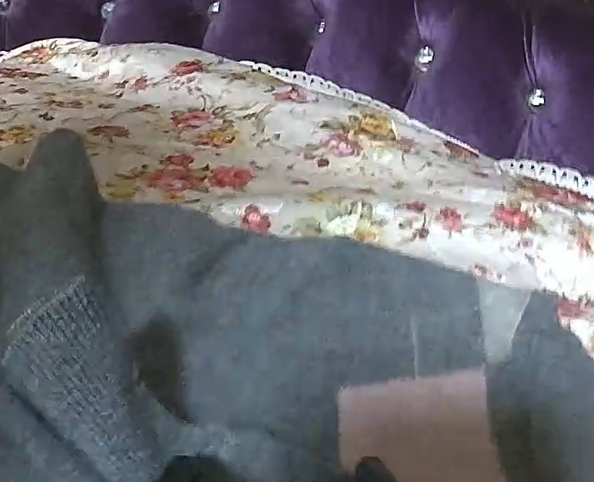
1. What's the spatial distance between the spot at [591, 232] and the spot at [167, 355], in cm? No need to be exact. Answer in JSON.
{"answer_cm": 24}
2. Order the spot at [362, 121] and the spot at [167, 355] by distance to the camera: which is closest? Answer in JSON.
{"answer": "spot at [167, 355]"}
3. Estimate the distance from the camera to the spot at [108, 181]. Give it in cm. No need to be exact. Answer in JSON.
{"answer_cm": 31}
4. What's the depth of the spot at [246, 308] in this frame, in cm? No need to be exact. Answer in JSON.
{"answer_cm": 23}
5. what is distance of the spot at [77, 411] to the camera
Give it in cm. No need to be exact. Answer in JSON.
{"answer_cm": 16}
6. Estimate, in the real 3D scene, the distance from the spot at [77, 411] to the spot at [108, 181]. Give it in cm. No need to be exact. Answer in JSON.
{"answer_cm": 18}
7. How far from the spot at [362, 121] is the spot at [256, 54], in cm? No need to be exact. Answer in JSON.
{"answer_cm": 17}
